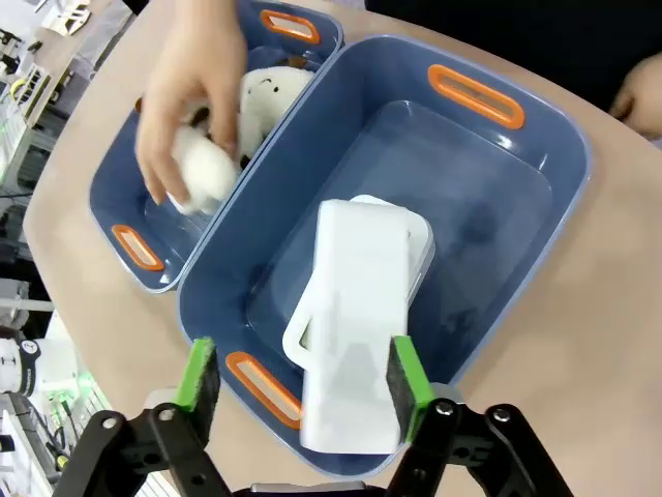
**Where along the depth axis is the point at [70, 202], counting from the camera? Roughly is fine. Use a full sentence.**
Seen from the camera, the point at [70, 202] lies at a depth of 0.54 meters.

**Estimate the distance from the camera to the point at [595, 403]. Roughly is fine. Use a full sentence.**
The camera is separated from the point at [595, 403] by 0.23 meters.

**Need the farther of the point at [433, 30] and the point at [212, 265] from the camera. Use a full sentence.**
When the point at [433, 30] and the point at [212, 265] are compared by camera distance, the farther is the point at [433, 30].

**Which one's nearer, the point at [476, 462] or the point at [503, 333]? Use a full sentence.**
Out of the point at [476, 462] and the point at [503, 333], closest to the camera is the point at [476, 462].

